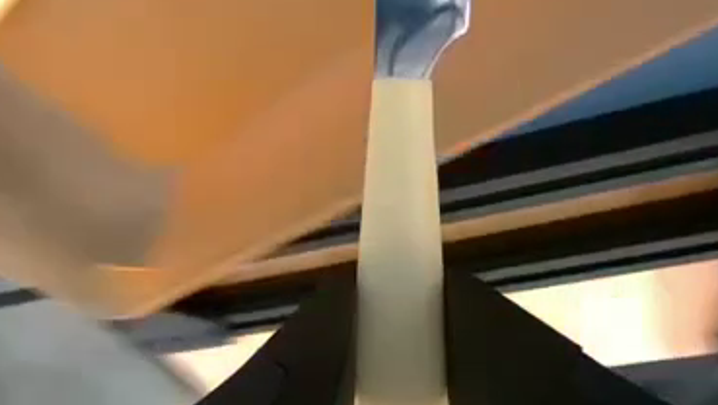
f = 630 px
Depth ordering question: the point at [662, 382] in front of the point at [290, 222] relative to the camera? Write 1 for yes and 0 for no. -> 0
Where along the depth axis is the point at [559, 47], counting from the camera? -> 15.7 centimetres.
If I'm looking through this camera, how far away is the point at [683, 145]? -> 22.5 centimetres.
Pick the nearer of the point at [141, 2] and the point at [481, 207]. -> The point at [141, 2].
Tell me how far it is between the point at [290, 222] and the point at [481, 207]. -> 9.4 centimetres.
